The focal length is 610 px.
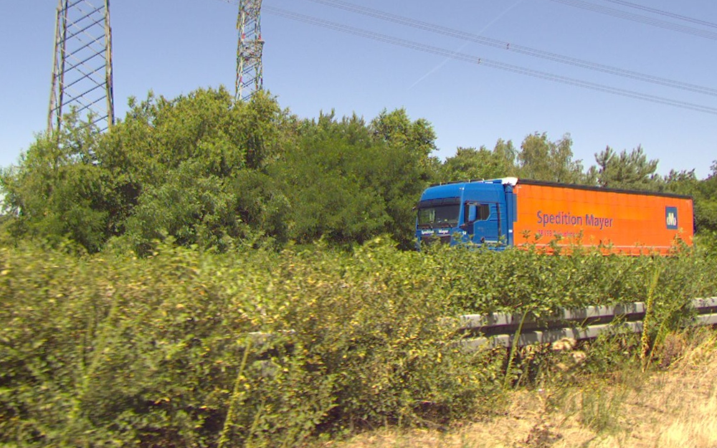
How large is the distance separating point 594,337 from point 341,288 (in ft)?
9.84

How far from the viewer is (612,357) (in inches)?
243

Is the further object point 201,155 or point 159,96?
point 159,96

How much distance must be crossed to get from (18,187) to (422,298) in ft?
91.3

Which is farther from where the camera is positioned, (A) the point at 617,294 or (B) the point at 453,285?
(A) the point at 617,294

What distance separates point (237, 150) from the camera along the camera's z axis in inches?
1218

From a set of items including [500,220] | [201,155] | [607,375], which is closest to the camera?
[607,375]

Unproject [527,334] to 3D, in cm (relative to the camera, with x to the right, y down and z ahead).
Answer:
(151, 96, 581)

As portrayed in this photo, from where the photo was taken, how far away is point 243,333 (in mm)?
3501

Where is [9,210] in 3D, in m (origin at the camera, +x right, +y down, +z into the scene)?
(-16.97, -0.60, 27.95)

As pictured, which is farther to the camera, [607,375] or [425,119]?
[425,119]

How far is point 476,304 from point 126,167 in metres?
25.7

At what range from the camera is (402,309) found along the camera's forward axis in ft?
15.8

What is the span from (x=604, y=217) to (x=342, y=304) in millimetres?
26569

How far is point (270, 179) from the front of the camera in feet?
100.0

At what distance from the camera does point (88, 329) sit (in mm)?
3341

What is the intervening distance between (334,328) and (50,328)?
178cm

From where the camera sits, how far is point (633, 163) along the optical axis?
51.8 m

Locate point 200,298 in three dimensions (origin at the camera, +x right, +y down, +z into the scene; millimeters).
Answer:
(-940, 426, 3556)

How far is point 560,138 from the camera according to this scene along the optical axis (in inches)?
2338

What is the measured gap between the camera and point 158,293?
3492mm

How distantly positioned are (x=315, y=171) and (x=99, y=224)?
11.7 meters

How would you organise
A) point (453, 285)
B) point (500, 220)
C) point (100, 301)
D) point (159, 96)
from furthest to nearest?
point (159, 96) → point (500, 220) → point (453, 285) → point (100, 301)
